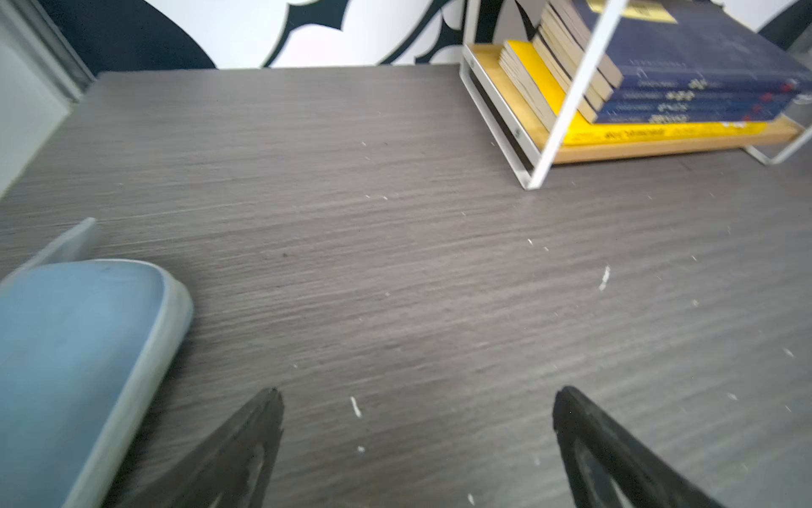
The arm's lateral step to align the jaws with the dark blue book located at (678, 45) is 235 mm to the right.
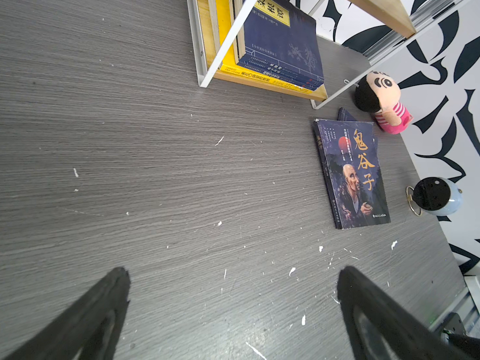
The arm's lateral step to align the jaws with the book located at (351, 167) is 254 mm to the right.
